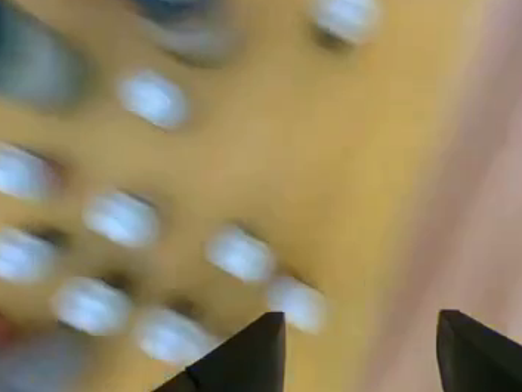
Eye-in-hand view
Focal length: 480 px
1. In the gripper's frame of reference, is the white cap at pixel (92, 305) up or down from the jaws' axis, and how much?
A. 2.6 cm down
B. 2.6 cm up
A
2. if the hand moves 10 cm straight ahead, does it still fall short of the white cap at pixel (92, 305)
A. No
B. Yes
A
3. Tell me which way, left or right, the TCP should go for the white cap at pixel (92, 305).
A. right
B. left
B
